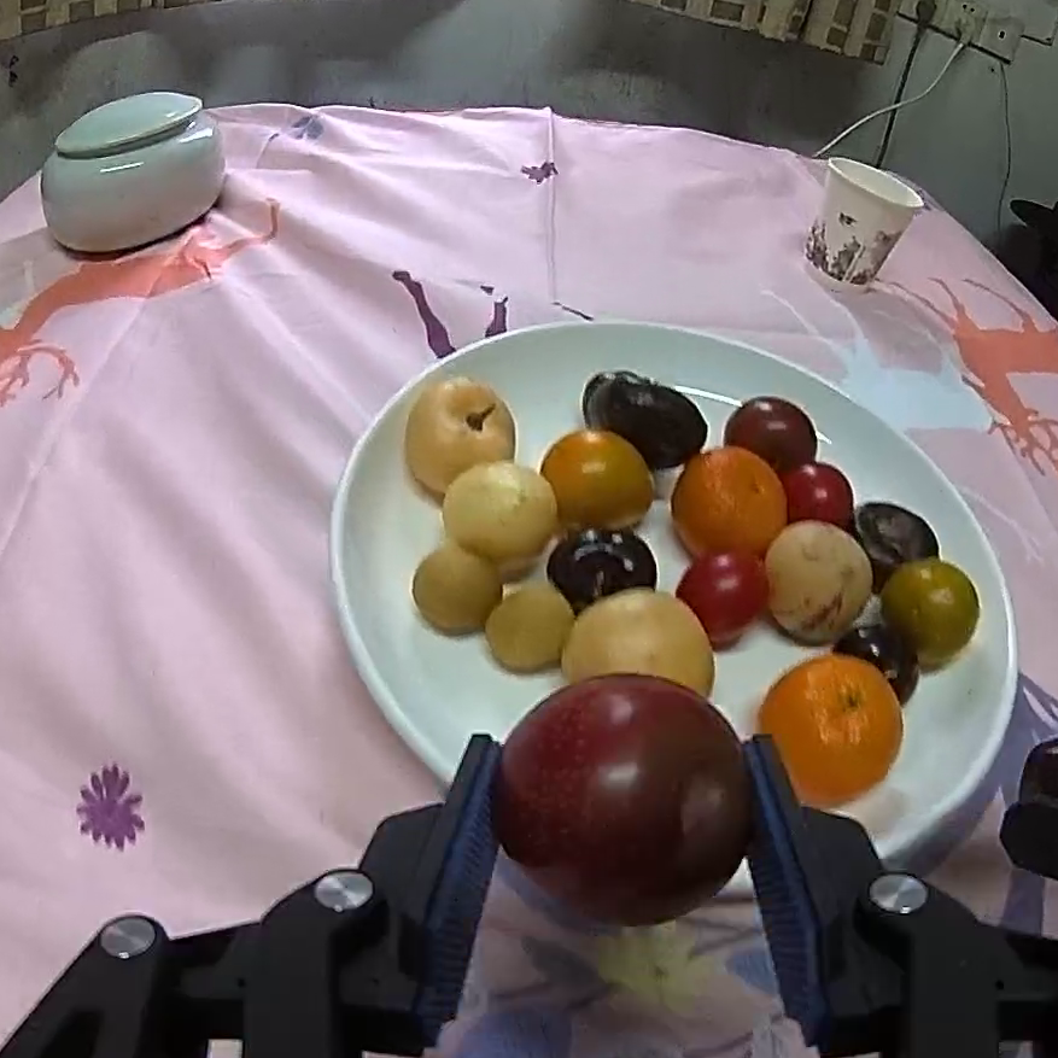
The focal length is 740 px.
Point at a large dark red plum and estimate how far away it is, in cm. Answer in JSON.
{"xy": [624, 811], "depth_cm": 9.2}
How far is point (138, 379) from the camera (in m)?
0.299
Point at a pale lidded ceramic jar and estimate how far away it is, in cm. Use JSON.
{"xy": [134, 171], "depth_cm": 34.2}
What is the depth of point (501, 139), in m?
0.541
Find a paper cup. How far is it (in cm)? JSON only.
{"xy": [865, 224], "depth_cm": 43.9}
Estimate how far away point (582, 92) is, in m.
0.978
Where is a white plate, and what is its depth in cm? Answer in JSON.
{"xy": [425, 690], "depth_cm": 21.6}
